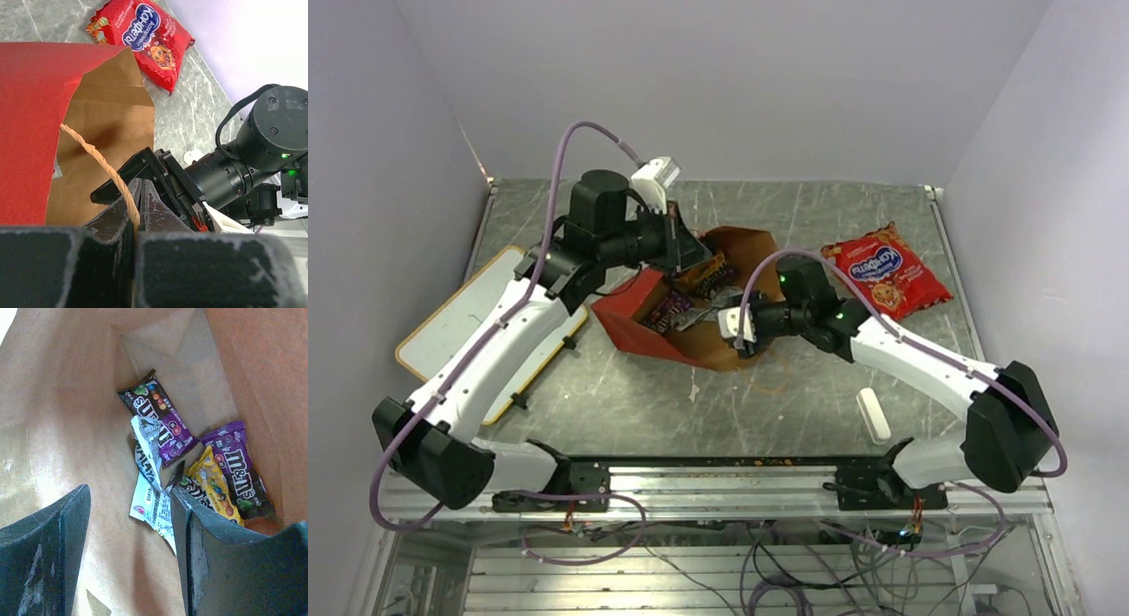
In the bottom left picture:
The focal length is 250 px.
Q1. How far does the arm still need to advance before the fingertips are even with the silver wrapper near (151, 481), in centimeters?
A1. ~9cm

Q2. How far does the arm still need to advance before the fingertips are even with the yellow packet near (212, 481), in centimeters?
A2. ~11cm

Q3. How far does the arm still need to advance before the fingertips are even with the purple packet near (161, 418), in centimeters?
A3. ~17cm

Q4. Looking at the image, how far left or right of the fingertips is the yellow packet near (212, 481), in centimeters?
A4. Right: 10cm

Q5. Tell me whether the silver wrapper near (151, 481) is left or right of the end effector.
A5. Right

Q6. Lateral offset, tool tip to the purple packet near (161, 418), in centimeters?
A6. Right: 3cm

